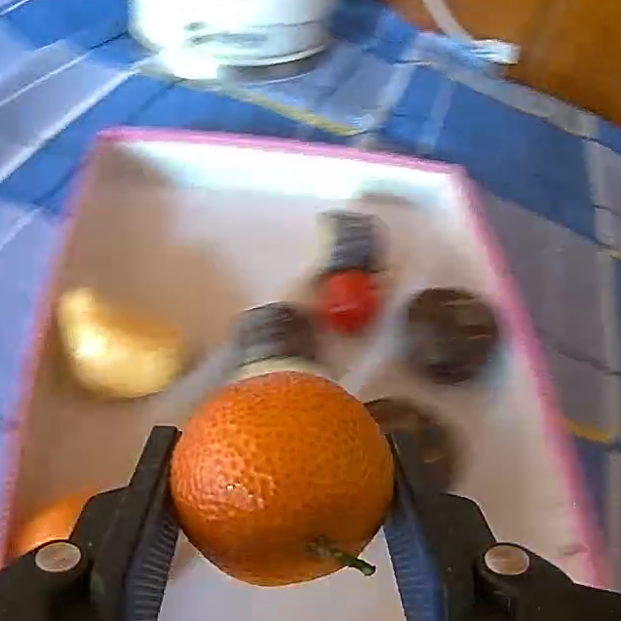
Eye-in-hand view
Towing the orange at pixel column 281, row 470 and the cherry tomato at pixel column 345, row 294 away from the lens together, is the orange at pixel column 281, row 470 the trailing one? yes
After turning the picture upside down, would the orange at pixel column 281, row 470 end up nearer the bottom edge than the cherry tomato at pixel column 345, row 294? no
